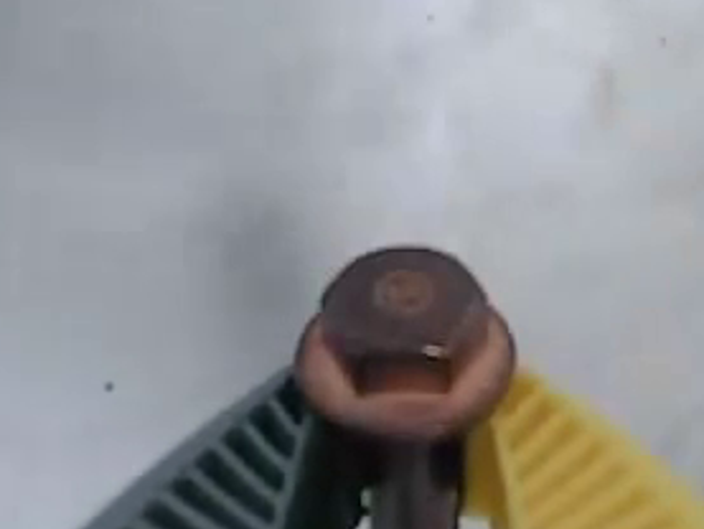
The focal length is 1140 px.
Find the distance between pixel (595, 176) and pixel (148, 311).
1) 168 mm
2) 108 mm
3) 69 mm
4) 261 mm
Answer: 3
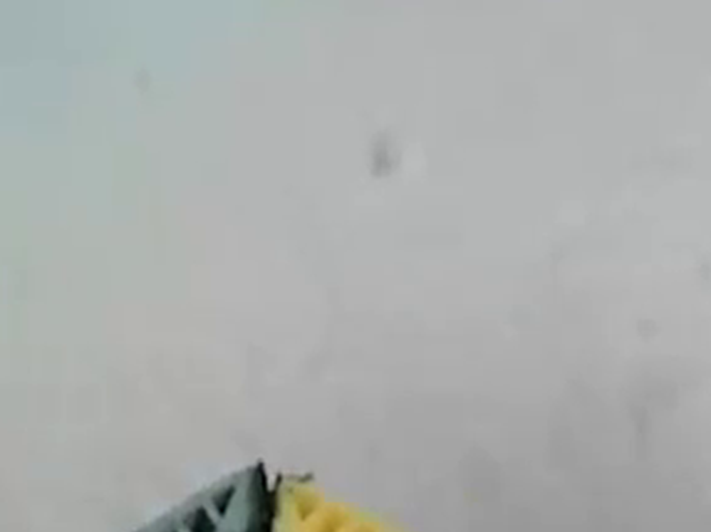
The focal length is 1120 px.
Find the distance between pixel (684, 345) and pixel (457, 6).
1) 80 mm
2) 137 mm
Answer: 2
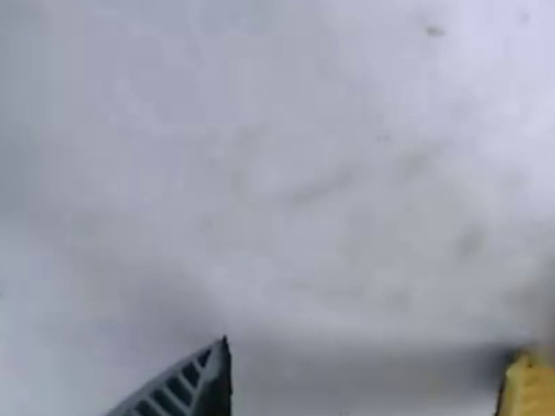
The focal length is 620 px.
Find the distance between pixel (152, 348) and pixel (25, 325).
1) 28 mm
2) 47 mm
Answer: 1
